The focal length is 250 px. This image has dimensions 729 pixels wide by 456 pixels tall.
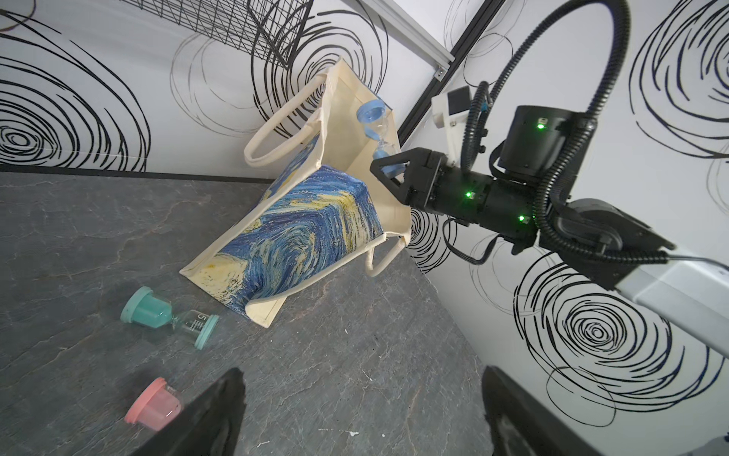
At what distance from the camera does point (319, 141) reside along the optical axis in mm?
274

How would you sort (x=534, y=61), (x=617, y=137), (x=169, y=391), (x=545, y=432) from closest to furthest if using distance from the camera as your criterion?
(x=545, y=432), (x=169, y=391), (x=617, y=137), (x=534, y=61)

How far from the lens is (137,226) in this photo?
0.41 meters

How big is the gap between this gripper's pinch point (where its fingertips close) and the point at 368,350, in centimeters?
43.4

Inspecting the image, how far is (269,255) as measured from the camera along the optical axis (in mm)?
404

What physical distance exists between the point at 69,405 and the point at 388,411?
16.21 inches

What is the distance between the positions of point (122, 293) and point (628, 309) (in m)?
0.87

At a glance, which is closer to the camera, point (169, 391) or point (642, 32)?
point (169, 391)

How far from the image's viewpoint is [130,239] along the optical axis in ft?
1.27

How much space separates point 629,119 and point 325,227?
0.61m

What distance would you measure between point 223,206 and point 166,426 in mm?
518

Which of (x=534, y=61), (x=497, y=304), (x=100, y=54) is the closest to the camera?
(x=100, y=54)

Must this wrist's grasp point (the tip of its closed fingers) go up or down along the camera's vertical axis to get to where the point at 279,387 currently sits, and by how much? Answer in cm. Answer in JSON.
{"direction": "down", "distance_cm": 16.5}

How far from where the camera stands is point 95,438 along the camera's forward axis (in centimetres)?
25.8

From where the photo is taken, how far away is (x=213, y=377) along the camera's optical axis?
34.1 centimetres

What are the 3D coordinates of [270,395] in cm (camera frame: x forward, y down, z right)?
(36.2, 21.9, -13.0)

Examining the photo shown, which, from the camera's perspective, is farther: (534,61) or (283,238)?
(534,61)

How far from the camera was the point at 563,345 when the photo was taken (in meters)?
0.58

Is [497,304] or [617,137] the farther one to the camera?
[497,304]

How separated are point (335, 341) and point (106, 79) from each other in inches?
20.94

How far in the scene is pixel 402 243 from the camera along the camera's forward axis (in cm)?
36.1

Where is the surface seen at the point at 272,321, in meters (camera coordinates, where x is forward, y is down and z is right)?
(0.429, 0.144, -0.151)

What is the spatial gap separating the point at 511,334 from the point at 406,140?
599 millimetres

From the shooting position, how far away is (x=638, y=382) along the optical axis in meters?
0.51

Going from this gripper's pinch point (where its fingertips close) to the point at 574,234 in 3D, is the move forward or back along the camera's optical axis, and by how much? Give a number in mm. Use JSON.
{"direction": "forward", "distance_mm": 137}

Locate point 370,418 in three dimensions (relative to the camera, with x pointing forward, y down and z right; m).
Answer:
(0.418, 0.289, 0.014)

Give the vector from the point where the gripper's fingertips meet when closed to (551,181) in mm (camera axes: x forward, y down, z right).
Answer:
(145, -94, 179)
